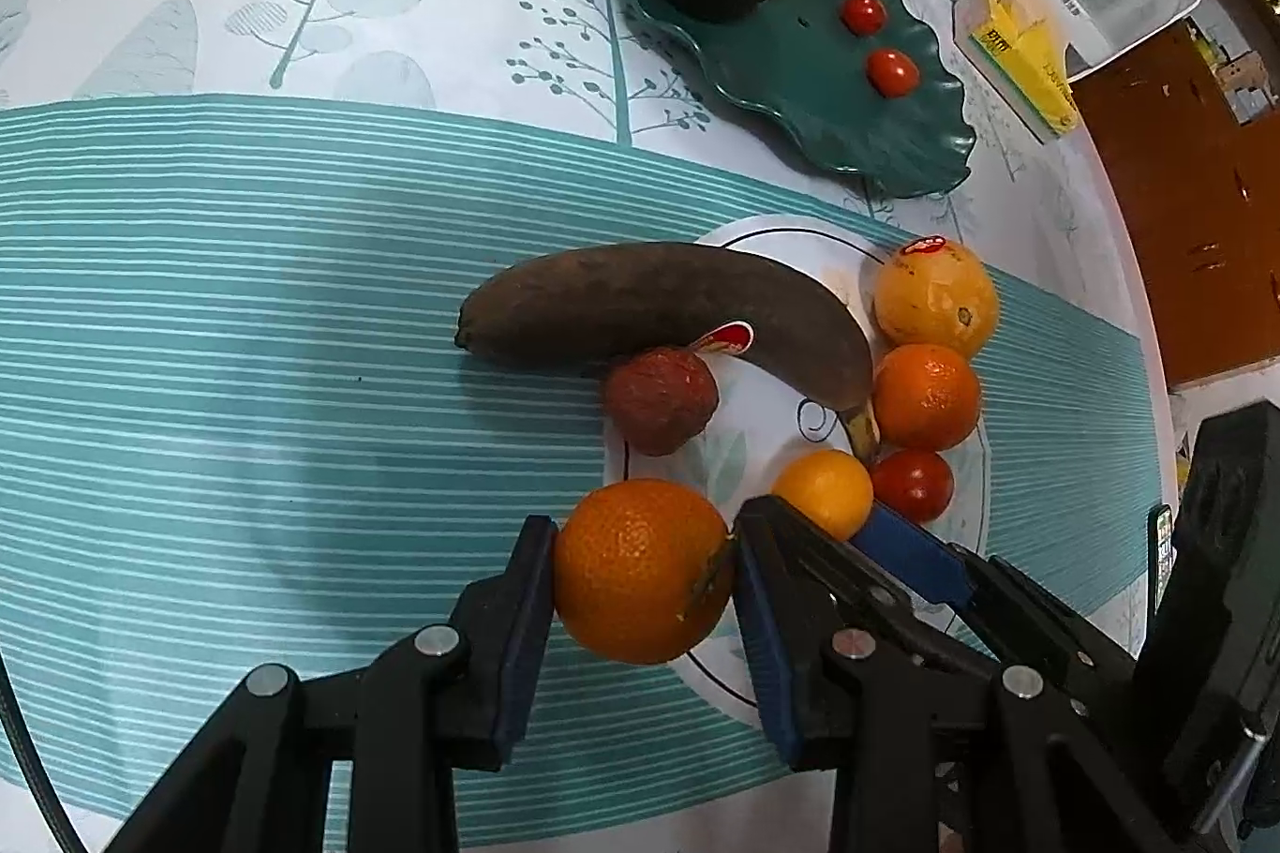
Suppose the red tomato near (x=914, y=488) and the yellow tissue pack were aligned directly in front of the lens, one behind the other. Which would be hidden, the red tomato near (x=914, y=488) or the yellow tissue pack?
The yellow tissue pack.
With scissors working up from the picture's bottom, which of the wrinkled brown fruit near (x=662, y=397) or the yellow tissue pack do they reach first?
The wrinkled brown fruit.
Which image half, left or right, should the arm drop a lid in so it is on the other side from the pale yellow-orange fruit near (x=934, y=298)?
Left.
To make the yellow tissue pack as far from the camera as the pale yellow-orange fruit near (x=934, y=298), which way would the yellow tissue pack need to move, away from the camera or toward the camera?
Toward the camera.
